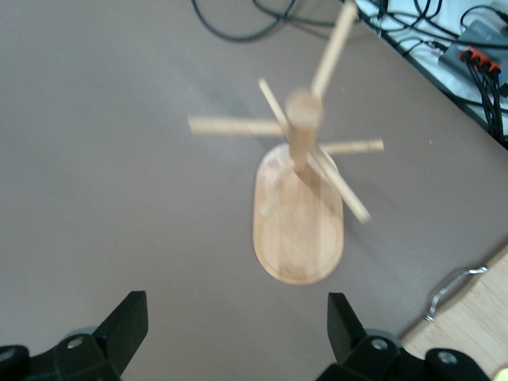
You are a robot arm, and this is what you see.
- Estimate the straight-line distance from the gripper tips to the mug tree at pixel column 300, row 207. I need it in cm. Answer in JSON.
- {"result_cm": 32.9}
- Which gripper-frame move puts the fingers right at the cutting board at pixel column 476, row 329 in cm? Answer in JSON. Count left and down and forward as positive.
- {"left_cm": -32.7, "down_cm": 15.7, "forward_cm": 26.3}
